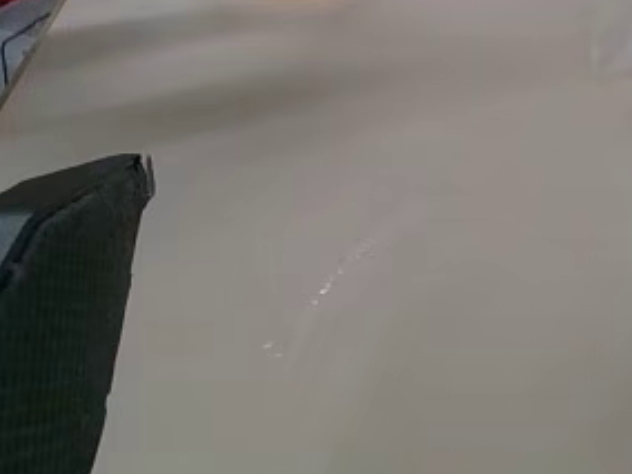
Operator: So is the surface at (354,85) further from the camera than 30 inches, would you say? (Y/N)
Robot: N
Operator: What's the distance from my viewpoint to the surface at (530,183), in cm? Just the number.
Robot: 31.9
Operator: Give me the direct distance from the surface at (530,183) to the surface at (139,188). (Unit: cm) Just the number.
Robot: 23.8
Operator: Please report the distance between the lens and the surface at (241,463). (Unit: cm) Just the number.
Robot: 22.1
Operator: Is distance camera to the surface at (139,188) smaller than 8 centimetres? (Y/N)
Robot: N
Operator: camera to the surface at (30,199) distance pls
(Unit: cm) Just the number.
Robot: 8.3
